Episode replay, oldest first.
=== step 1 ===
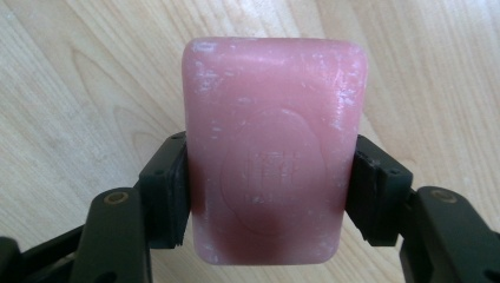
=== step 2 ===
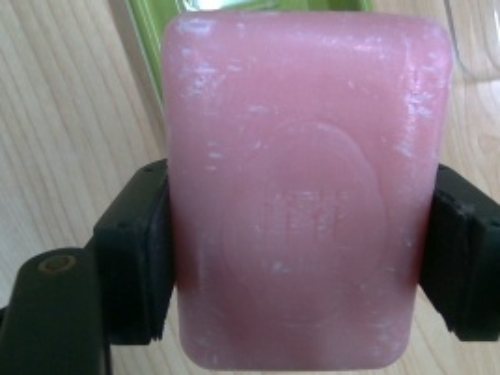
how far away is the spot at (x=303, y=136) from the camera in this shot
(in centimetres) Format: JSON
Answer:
{"result_cm": 6.7}
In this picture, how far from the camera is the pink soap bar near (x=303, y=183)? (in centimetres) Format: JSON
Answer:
{"result_cm": 7.0}
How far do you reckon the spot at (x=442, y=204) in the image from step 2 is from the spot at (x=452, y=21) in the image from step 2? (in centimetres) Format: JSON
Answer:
{"result_cm": 17.3}
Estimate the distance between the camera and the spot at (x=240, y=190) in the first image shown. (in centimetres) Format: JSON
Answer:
{"result_cm": 6.8}
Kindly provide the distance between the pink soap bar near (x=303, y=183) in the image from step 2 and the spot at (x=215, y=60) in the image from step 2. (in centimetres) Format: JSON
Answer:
{"result_cm": 2.5}
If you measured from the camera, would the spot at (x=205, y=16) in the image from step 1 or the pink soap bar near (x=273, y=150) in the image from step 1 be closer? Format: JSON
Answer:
{"result": "pink soap bar near (x=273, y=150) in the image from step 1"}
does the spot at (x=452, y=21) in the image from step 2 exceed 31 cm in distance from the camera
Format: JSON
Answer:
{"result": false}
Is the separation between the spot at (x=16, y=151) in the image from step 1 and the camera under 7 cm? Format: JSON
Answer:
{"result": false}
